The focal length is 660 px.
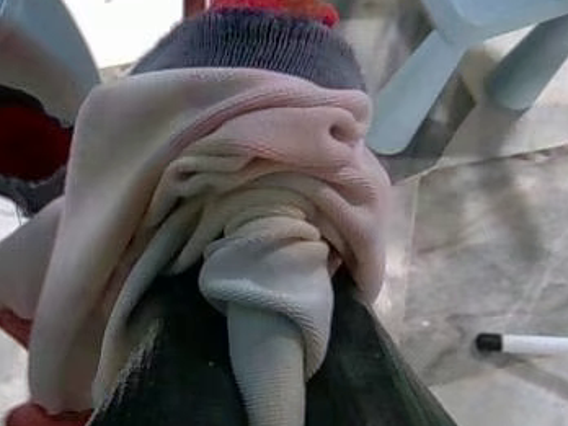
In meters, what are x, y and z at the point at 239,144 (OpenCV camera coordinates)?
(-0.005, -0.007, 0.072)

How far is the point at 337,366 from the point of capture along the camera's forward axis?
66mm

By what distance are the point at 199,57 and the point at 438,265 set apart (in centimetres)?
91.6

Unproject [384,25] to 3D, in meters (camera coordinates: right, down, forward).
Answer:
(0.158, -0.302, 1.102)

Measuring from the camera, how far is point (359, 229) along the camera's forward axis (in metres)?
0.078

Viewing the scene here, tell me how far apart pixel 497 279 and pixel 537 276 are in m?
0.064

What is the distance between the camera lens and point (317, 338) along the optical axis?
0.066 metres

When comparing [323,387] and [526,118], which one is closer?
[323,387]

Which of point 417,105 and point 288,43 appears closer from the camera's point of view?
point 288,43

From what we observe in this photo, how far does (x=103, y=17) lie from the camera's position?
3.246ft

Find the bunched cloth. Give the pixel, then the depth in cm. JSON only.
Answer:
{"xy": [235, 221], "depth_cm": 7.2}

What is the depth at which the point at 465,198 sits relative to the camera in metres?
1.017

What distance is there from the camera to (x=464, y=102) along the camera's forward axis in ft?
3.550

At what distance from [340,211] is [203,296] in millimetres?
19

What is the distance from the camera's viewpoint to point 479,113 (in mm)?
1081

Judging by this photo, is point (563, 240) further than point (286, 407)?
Yes

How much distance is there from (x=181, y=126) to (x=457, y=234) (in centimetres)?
95.2

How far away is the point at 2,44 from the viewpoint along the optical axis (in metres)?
0.327
